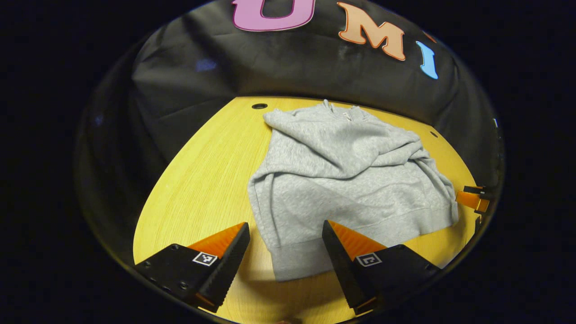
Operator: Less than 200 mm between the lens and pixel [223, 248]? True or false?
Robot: True
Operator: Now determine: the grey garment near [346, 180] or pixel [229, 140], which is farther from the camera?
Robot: Pixel [229, 140]
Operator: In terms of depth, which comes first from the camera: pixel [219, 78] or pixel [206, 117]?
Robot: Pixel [219, 78]
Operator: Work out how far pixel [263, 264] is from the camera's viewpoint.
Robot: 125 mm
